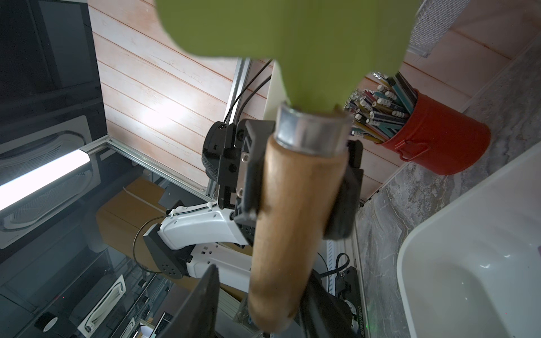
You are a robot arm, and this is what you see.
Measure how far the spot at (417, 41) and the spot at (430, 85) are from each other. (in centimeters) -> 17.2
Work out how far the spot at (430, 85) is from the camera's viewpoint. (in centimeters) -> 37.2
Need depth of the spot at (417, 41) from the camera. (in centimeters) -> 25.5
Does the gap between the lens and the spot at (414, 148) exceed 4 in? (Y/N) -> Y.
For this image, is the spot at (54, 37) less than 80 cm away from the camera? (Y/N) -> N.
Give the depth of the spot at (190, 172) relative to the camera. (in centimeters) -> 73.1
